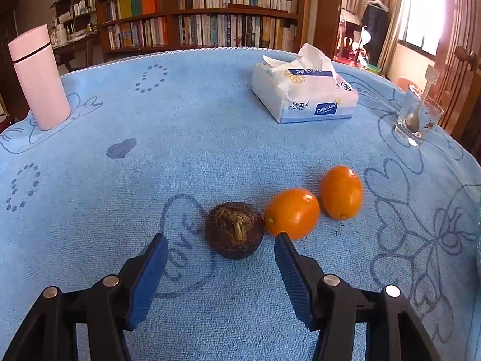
(1) Would you mind estimating how wide the dark brown fruit at (234, 226) is? Use cm. Return JSON.
Solution: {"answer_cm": 4}
(2) What is the distance between the camera and the dark brown fruit at (234, 226)? Use cm. Return JSON.
Solution: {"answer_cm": 13}
(3) Work out how far the pink bottle at (44, 104) is from the camera's viewpoint. Use cm. Return JSON.
Solution: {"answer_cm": 23}
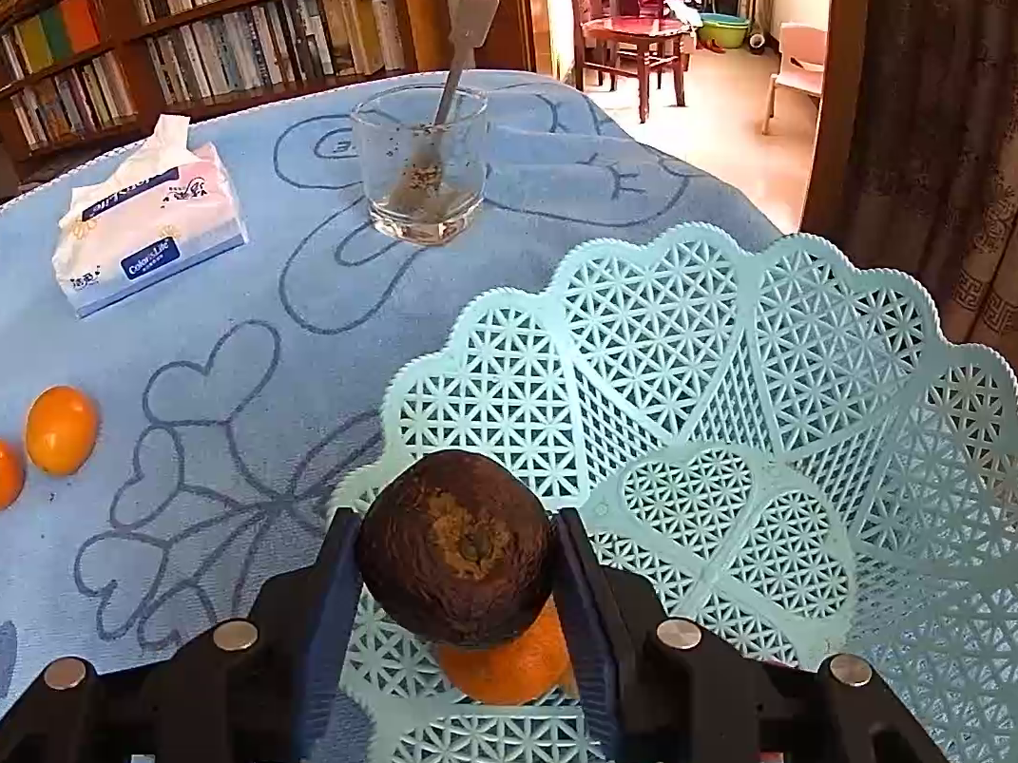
(4) Would you mind estimating how wide the brown fruit at (455, 539) is? Use cm. Return JSON.
Solution: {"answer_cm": 4}
(5) What is the distance between the camera and the tissue pack at (164, 213)? Use cm. Return JSON.
Solution: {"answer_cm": 32}
(6) Work out how far the mint lattice basket at (767, 431) is from the camera's viewpoint. Use cm. Return JSON.
Solution: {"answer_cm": 19}
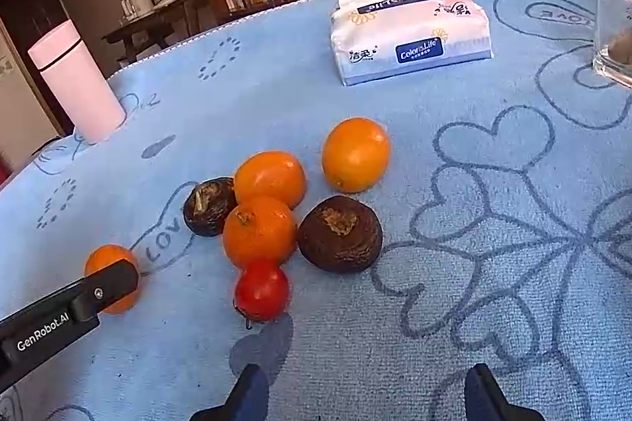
(7) What is the distance between the camera and the tissue pack at (417, 23)? Use cm. Return JSON.
Solution: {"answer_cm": 27}
(8) Work out how far the red tomato at (262, 288) is from the camera's viewpoint. Use cm. Return JSON.
Solution: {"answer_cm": 18}
